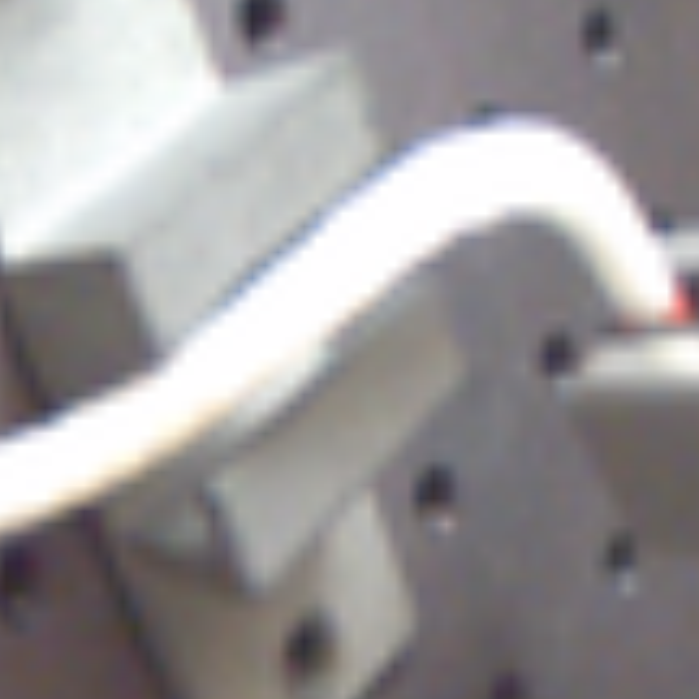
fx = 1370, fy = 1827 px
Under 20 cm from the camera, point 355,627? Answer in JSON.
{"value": true}
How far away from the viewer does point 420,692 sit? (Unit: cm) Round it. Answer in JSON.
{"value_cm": 16}
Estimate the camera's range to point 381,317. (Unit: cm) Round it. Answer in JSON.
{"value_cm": 13}
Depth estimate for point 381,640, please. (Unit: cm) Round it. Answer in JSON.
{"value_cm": 16}
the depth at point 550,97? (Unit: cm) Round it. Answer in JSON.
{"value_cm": 18}
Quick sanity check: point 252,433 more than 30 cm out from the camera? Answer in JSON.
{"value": false}
